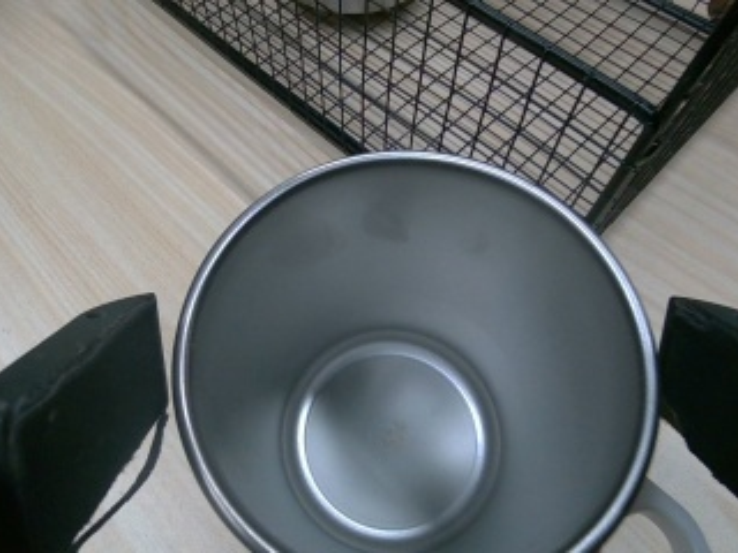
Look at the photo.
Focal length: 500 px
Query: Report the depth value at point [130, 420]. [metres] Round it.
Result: Estimated at 0.07 m.
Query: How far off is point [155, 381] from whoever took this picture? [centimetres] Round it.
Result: It's 8 cm away.
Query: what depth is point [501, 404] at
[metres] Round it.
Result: Roughly 0.11 m.
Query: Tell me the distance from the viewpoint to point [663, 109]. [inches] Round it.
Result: Close to 5 in.
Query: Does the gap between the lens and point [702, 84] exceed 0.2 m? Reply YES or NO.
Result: NO
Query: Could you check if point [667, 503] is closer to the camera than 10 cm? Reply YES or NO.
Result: NO
